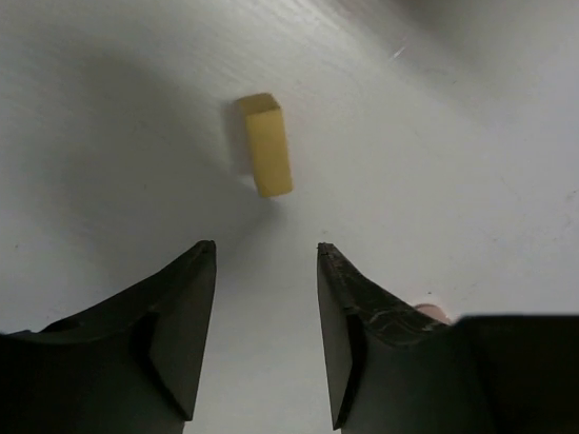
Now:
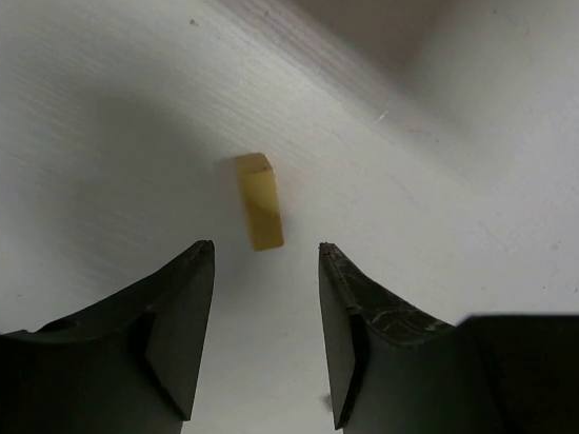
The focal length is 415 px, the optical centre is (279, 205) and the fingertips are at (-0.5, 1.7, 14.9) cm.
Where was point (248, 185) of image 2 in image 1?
[254, 128]
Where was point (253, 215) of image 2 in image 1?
[259, 159]
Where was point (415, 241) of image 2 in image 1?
[426, 190]
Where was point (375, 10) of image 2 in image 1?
out of view
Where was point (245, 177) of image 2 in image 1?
[251, 118]
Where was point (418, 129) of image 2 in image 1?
[434, 67]
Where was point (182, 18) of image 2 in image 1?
out of view
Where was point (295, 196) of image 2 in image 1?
[304, 139]
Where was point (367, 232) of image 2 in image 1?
[378, 179]
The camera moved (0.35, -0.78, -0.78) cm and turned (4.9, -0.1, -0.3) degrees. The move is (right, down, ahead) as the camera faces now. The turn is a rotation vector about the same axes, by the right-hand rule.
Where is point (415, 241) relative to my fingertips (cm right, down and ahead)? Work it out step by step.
In image 1: (426, 190)
Lens distortion: small
With the camera's turn undone = (426, 190) rotated by (-4.9, 0.1, 0.3) degrees = (427, 226)
Parallax in y = 226 - 241 = -15 px
Pixels from centre = 226 - 205 = 21 px
Depth = (focal length · move down - pixels from centre · move ahead) / parallax = (415 · (-0.78) - 21 · (-0.78)) / (-15) = (-323.7 - (-16.38)) / (-15) = -307.32 / (-15) = 20.5 cm
Right of the camera = (x - centre x) · depth / focal length = (415 - 279) · 20.5 / 415 = 6.7 cm
Down from the camera = (y - centre y) · depth / focal length = (241 - 205) · 20.5 / 415 = 1.8 cm
Offset = (right, down, depth) - fingertips = (6.7, 1.8, 20.5) - (-0.5, 1.7, 14.9) = (7.2, 0.1, 5.6) cm
Between the fingers? no
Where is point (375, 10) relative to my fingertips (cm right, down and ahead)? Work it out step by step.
In image 1: out of view, so can't triangulate
Depth by eye ≈ 15.2 cm
Right of the camera = (x - centre x) · depth / focal length = (375 - 279) · 15.2 / 415 = 3.5 cm
Down from the camera = (y - centre y) · depth / focal length = (10 - 205) · 15.2 / 415 = -7.1 cm
Offset = (right, down, depth) - fingertips = (3.5, -7.1, 15.2) - (-0.5, 1.7, 14.9) = (4.0, -8.8, 0.3) cm
Between the fingers? no
